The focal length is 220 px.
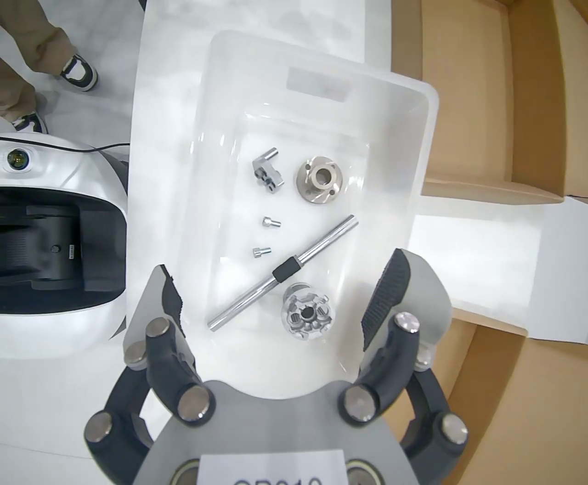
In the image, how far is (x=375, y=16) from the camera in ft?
0.882

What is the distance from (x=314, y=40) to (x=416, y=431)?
1.223 feet

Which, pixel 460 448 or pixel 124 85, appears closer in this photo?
pixel 460 448

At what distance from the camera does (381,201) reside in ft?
0.826

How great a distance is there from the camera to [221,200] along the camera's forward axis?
0.269 metres

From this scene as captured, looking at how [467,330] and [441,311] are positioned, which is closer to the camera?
[441,311]

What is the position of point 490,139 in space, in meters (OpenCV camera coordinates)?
(0.302, -0.149, 0.302)

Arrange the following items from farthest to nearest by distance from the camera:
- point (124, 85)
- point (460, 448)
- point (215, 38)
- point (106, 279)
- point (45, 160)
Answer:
point (124, 85), point (106, 279), point (45, 160), point (215, 38), point (460, 448)

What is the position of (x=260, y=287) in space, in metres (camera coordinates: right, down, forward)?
(-0.034, 0.061, 0.280)

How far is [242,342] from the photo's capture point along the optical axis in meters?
0.286

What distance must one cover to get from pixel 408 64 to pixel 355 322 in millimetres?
302

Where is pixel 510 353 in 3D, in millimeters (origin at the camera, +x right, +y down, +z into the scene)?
(281, 141, 254)

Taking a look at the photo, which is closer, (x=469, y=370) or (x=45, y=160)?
(x=469, y=370)

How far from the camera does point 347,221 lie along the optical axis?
0.934ft

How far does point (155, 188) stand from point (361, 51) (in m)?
0.315

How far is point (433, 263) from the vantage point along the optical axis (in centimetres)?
30.7

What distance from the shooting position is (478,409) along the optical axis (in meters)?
0.270

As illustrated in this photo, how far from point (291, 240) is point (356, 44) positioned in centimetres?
27.2

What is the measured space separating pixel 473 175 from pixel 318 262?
263mm

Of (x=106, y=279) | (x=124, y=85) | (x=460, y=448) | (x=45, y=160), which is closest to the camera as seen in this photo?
(x=460, y=448)

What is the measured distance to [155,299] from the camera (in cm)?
9.3

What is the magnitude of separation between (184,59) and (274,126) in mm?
131

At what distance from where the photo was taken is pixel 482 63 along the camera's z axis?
11.40 inches
